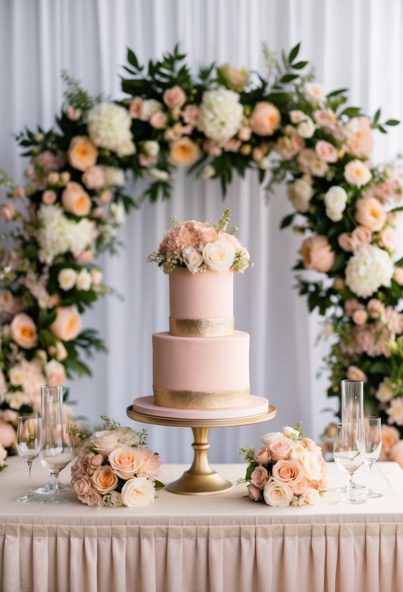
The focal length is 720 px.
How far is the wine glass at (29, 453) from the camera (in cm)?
227.7
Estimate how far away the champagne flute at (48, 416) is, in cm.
228.9
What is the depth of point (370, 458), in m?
2.30
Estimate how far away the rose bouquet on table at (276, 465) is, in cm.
226.2
